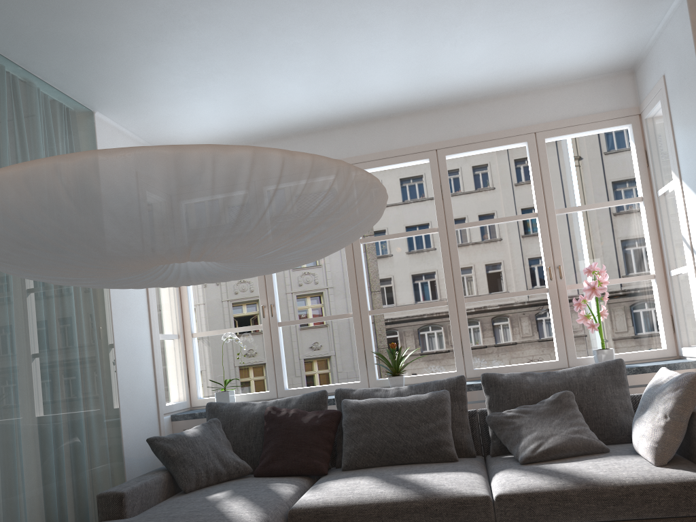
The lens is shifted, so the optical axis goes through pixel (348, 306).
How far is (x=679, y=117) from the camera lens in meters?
3.46

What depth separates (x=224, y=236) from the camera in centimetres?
170

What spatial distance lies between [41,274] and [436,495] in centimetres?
188

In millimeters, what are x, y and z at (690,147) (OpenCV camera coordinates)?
(1915, -888, 3356)

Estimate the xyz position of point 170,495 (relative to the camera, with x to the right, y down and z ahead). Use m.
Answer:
(-1.00, 1.06, 3.37)

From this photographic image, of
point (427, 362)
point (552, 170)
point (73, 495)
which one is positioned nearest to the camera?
point (73, 495)

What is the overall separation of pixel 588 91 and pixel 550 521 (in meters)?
2.98

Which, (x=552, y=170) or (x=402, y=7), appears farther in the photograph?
(x=552, y=170)

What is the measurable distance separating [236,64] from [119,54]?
2.03ft

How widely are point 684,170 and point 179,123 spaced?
126 inches

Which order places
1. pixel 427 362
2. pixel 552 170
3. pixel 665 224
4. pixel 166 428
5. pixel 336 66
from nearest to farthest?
1. pixel 336 66
2. pixel 166 428
3. pixel 665 224
4. pixel 552 170
5. pixel 427 362

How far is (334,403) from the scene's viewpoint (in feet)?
13.3

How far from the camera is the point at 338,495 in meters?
2.90

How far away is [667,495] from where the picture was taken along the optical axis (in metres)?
2.53

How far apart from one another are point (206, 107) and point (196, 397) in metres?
2.10

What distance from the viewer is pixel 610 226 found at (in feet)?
165

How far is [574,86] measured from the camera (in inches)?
164

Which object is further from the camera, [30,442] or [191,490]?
[191,490]

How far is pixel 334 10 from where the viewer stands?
298 cm

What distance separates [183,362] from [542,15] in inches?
130

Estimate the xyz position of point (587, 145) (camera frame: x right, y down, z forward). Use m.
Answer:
(20.40, -13.66, 51.17)

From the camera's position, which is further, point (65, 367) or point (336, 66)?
point (336, 66)

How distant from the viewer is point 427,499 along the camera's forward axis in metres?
2.73
